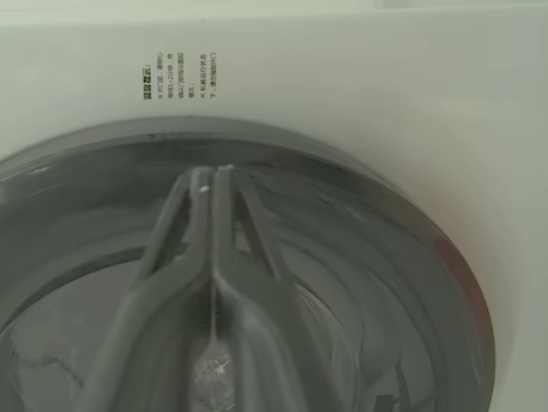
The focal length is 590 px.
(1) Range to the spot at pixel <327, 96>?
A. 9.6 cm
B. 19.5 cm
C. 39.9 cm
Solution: C. 39.9 cm
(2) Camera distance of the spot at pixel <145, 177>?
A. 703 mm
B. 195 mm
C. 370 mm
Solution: C. 370 mm
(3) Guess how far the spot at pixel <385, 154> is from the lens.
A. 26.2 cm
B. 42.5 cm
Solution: B. 42.5 cm
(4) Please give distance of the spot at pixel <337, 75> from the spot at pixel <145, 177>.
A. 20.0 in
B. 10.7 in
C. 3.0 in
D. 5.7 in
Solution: D. 5.7 in
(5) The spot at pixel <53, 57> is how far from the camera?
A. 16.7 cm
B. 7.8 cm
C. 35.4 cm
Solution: C. 35.4 cm
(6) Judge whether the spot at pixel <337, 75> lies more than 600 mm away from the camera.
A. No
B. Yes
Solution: A. No
